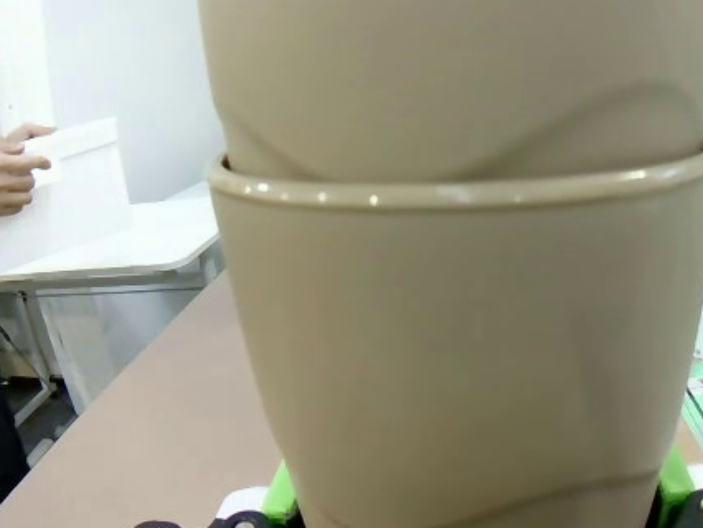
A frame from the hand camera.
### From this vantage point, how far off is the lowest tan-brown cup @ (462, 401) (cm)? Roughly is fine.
7 centimeters

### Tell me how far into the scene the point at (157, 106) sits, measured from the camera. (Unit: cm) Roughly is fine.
255 centimeters

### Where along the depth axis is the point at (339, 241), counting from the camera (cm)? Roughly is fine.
6 centimeters

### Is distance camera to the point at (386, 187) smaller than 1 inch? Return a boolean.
False

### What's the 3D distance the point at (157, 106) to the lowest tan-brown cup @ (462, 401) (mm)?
2735 millimeters

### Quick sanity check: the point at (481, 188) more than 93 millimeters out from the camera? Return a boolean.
False

